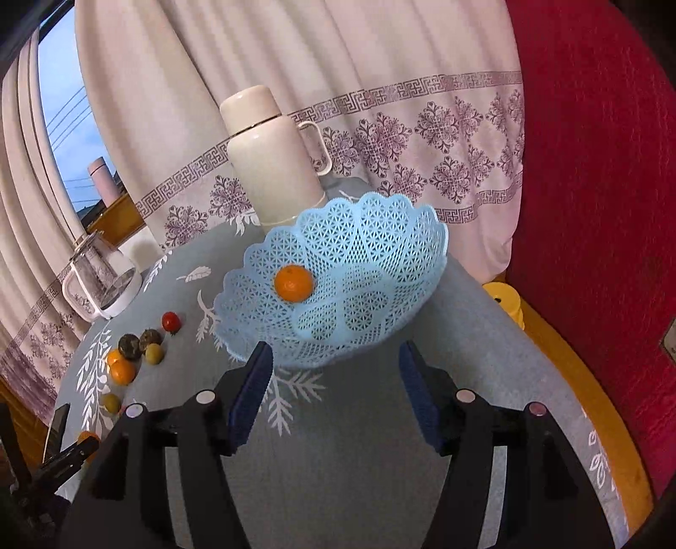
Given 40 cm, is the tangerine at (293, 283) nearer the camera than that? (yes/no) -> Yes
Quick one: depth of the surface at (286, 416), in centimetres? -> 17.1 cm
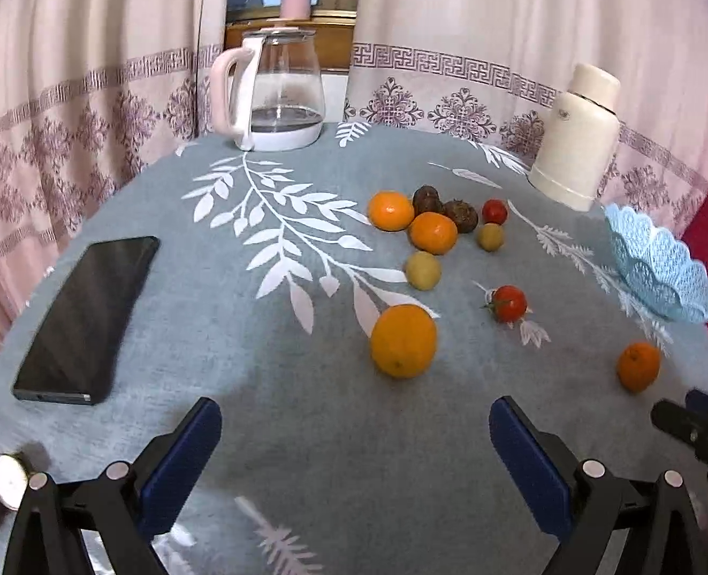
Given 40 cm, is the larger orange at (403, 340) nearer the camera than that? (yes/no) -> Yes
Quick one: depth of the black phone at (88, 319), in centimetres? -> 16.5 cm
